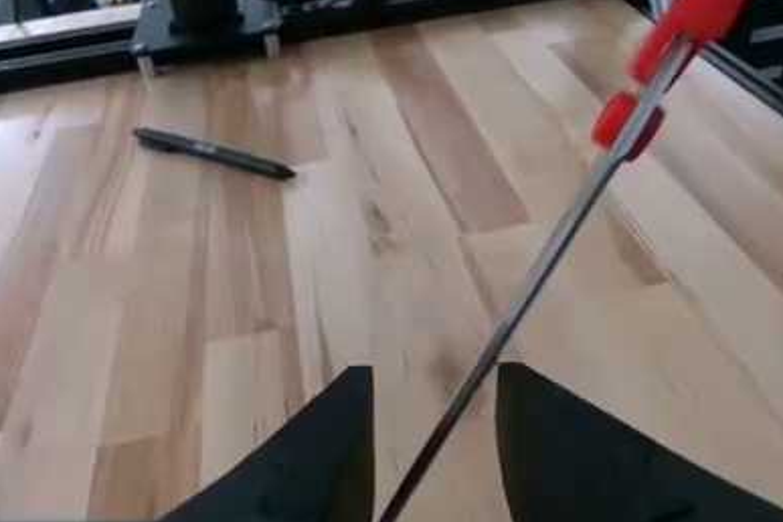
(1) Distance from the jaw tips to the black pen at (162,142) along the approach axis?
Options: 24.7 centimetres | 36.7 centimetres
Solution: 36.7 centimetres
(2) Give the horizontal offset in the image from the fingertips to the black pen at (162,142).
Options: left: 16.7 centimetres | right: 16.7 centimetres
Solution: left: 16.7 centimetres
